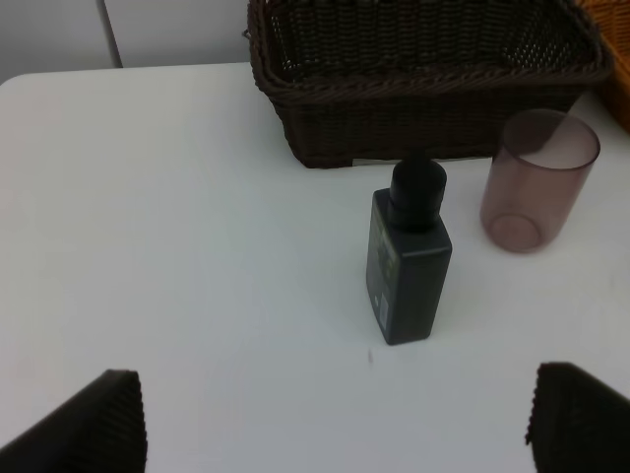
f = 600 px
**Find the distance between the dark green pump bottle at (409,267) and the camera. Round it. Write numbers in words.**
thirty-six centimetres

**how far away is the surface at (113,316) from the camera in this shot
Round it. Write numbers in words.**
forty-five centimetres

**Quick one: depth of the surface at (194,433)? Round it. Write numbers in words.**
thirty-nine centimetres

**How far back from the lens is the surface at (518,28)? Round it. Write numbers in words.**
sixty-one centimetres

**Kindly provide the distance between the dark green pump bottle at (409,267) and the surface at (113,316). Round it. Write numbers in words.**
twenty-three centimetres

**Now determine: the surface at (491,296) or the surface at (377,192), which is farther from the camera?**
the surface at (491,296)

**For this image, determine the depth of the surface at (296,433). Round it. Write numbers in words.**
thirty-nine centimetres

